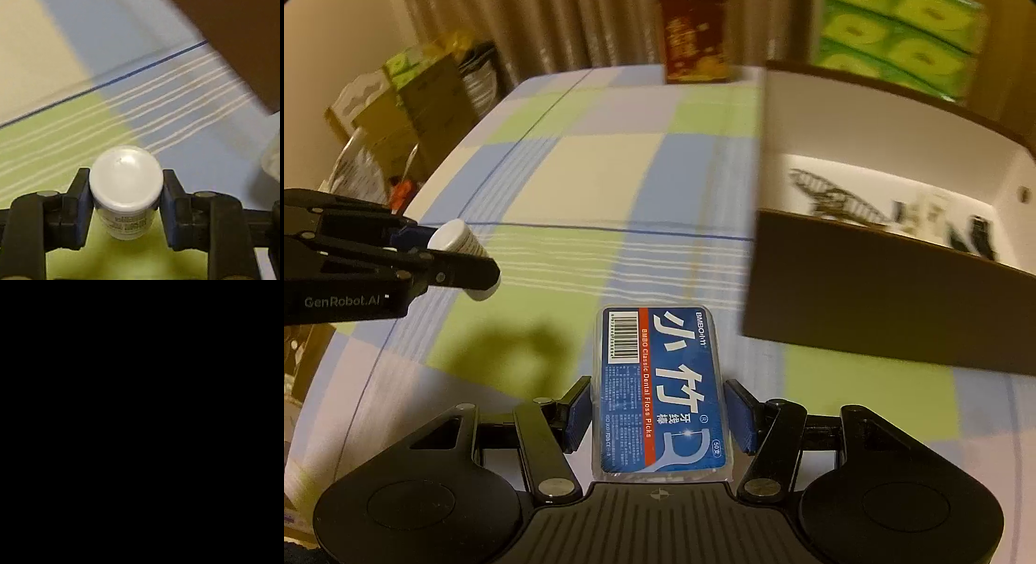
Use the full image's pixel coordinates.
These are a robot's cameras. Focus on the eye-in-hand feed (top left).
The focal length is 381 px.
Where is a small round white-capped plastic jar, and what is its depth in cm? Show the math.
Location: (126, 186)
Edge pixels: (92, 192), (161, 192)
Size in pixels = 161 - 92 = 69 px
Physical size: about 2.4 cm
Depth = focal length * physical size / size in pixels = 381 * 2.4 / 69 = 13.3 cm
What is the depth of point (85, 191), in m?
0.127
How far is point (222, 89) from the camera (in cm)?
31.9
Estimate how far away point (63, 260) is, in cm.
21.5
